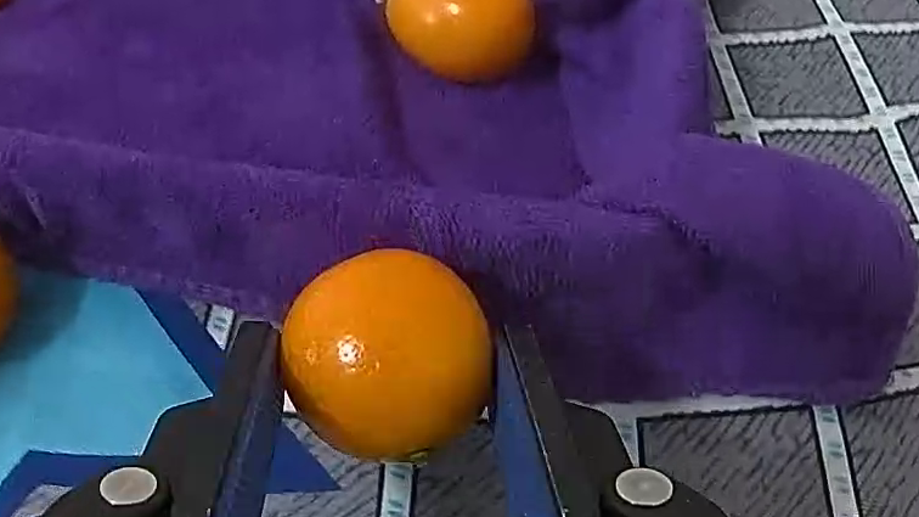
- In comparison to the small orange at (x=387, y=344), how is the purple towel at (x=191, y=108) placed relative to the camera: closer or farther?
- Farther
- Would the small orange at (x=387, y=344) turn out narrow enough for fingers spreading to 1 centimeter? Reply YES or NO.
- NO
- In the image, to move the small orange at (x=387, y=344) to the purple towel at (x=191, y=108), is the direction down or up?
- Up
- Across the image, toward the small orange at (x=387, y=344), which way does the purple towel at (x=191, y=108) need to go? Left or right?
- Right
